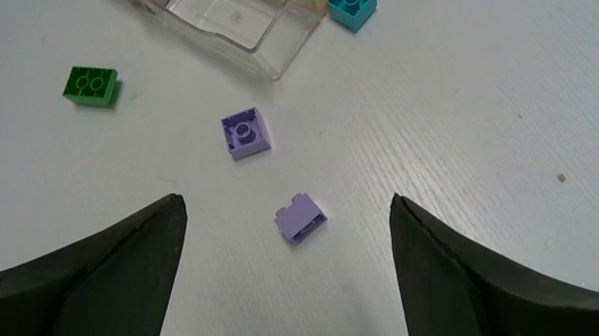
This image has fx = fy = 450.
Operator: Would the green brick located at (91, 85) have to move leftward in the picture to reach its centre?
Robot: No
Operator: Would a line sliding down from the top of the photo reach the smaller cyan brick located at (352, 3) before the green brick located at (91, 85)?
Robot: Yes
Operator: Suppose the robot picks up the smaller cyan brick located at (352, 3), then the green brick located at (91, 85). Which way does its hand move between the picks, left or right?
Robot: Left
